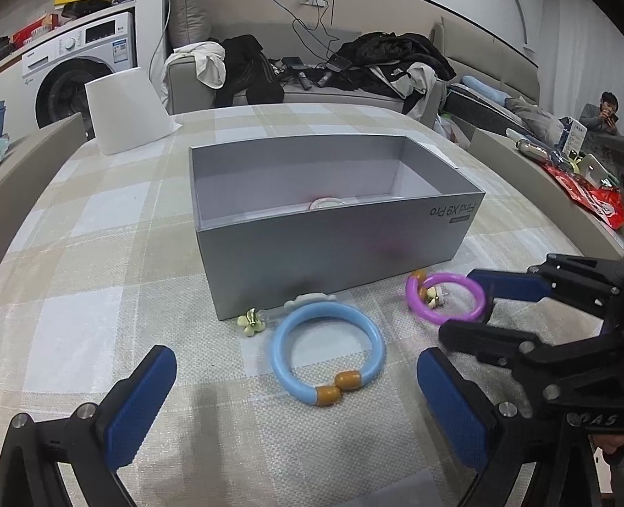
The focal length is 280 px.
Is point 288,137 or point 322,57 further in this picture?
point 322,57

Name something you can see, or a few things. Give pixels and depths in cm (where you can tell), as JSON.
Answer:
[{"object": "red bag", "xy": [588, 193]}, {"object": "person", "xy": [607, 110]}, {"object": "box wall", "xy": [332, 243], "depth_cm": 14.1}, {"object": "pale bracelet", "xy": [327, 202]}, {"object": "blue bracelet", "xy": [281, 349]}]

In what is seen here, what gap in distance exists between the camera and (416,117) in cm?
126.4

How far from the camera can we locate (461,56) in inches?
64.91

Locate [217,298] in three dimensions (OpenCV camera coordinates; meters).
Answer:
(-0.047, 0.022, 0.134)

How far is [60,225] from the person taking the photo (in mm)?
194

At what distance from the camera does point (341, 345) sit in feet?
0.478

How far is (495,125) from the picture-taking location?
1458mm

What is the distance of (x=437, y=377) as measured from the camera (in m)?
0.085

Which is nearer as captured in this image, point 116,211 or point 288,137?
point 288,137

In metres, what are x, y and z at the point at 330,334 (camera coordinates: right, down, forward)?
(0.010, 0.044, 0.150)

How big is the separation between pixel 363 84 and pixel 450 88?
1.047 meters

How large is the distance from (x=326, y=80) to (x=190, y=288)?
50.85 inches

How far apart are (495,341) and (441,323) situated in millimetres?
36

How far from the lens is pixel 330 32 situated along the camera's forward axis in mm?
1357

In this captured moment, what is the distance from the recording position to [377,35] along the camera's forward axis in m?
1.211

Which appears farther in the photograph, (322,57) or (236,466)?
(322,57)

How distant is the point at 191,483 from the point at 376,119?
22.64 inches
